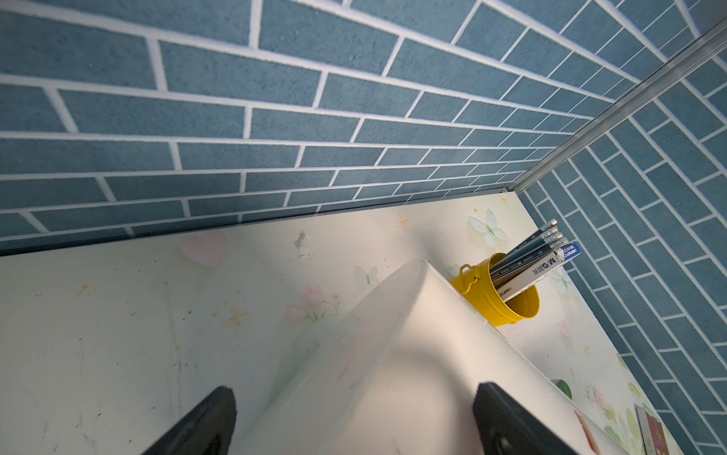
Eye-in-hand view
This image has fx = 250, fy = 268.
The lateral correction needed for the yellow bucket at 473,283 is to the right.
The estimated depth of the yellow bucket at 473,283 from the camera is 0.371 m.
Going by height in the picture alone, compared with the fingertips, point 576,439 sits lower.
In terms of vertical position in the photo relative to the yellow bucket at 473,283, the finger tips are further down.
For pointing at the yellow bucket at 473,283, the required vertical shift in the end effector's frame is down.
